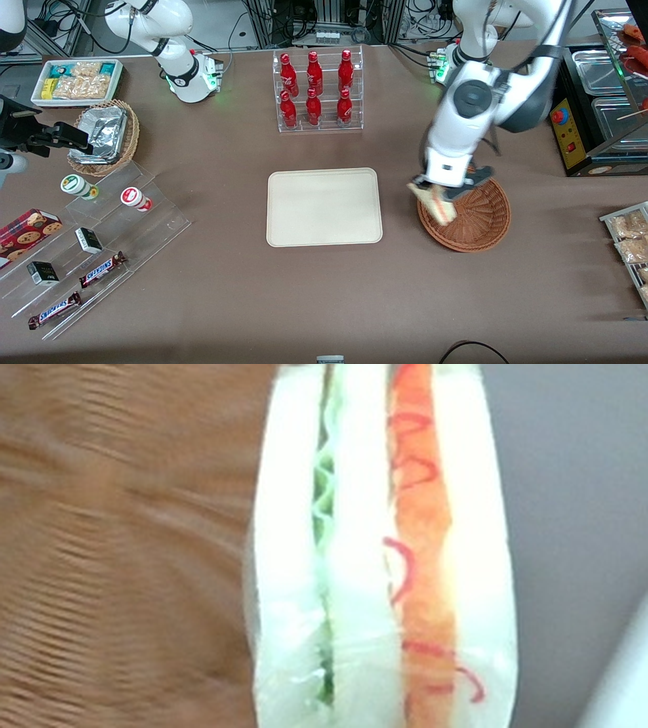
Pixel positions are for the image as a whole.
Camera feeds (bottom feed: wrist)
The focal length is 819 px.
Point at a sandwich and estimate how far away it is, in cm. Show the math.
Location: (383, 674)
Opposite edges: (257, 717), (514, 697)
Apparent size = sqrt((514 - 257)**2 + (717 - 697)**2) = 258 px
Physical size ~ 4.5 cm
Distance = focal length * physical size / apparent size = 819 * 4.5 / 258 = 14.3 cm
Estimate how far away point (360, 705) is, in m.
0.138
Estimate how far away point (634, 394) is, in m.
0.392
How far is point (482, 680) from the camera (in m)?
0.143
